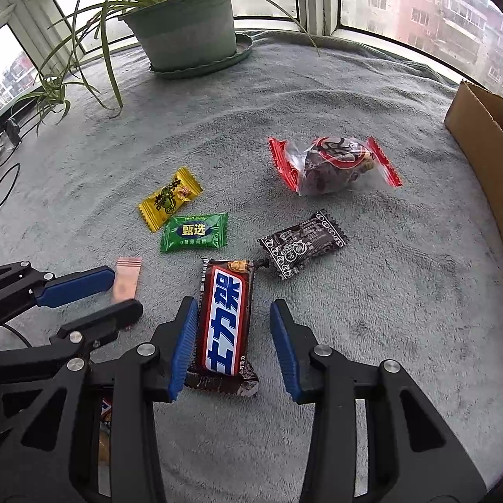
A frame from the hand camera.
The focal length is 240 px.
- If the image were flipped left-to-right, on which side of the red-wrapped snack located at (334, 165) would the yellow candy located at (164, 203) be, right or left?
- Right
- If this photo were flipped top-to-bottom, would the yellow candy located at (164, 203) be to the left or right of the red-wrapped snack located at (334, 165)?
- Left
